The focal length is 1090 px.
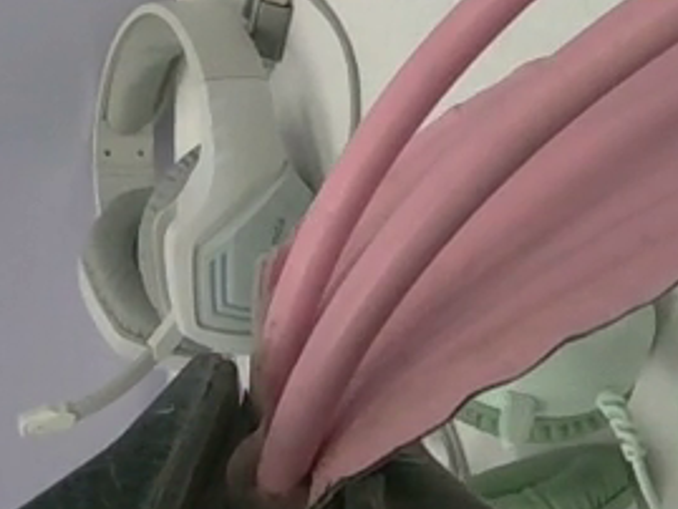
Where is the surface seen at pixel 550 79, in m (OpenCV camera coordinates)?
(0.020, -0.016, 0.102)

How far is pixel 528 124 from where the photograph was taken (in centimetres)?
10.2

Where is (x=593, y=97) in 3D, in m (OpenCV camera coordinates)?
(0.024, -0.015, 0.101)

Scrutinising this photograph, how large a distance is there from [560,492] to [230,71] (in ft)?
0.887

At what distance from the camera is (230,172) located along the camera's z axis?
0.551 meters

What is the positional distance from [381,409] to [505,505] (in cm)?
33.8

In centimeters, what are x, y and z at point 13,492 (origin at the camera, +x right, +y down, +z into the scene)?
(-23.1, 16.9, 77.2)

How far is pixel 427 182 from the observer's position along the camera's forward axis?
0.105 meters

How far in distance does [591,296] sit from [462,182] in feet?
0.052

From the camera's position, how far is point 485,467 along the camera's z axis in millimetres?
468

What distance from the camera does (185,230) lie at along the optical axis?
1.813ft

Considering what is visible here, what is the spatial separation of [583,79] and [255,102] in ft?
1.548

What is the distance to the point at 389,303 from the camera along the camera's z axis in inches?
4.06

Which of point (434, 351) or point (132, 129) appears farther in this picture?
point (132, 129)

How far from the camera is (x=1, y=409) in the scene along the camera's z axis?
2.414 feet

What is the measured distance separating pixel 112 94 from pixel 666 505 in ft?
1.330

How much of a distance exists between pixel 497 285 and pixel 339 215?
1.8 cm

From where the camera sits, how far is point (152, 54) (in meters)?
0.653

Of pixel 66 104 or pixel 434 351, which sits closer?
pixel 434 351

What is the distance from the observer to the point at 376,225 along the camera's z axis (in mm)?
108
